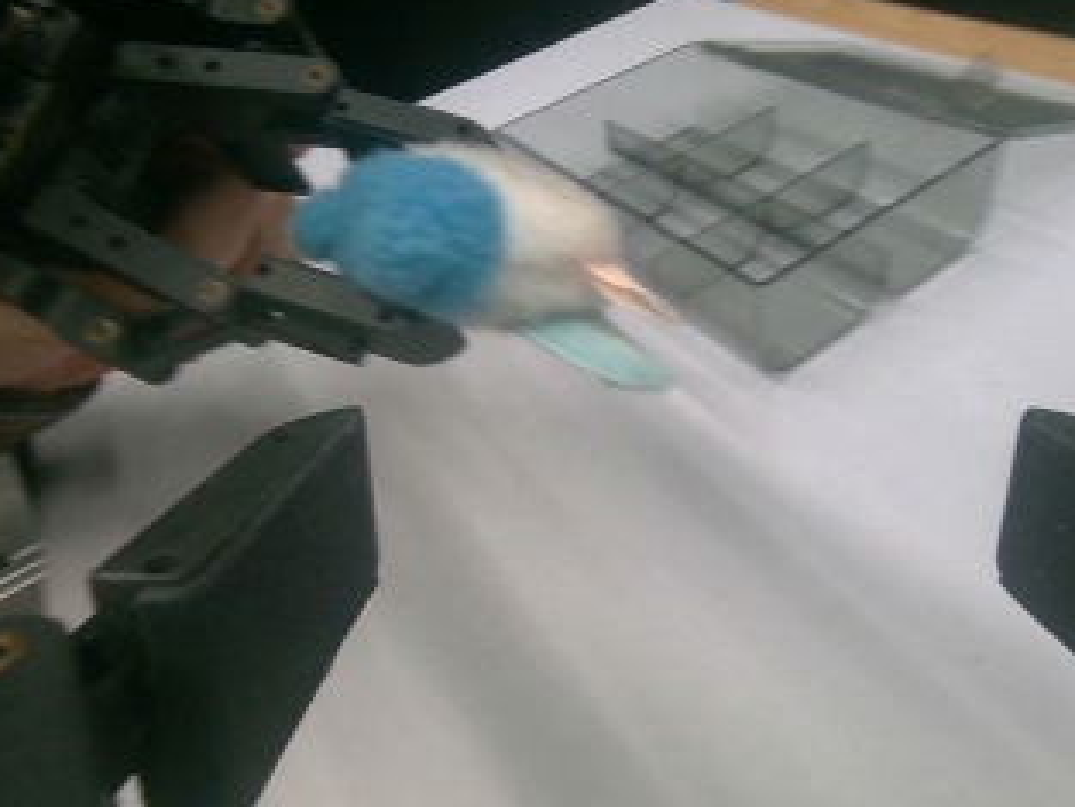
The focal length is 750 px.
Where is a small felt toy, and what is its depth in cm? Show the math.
Position in the image: (465, 231)
Endpoints: (472, 325), (531, 164)
Apparent span = √((531 - 472)² + (325 - 164)²) = 171 px
True span ≈ 3.2 cm
Distance from the camera = focal length × true span / apparent span = 750 × 3.2 / 171 = 14.0 cm
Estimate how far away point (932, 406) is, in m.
0.245
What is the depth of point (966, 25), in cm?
50.5
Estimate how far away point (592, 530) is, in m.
0.230
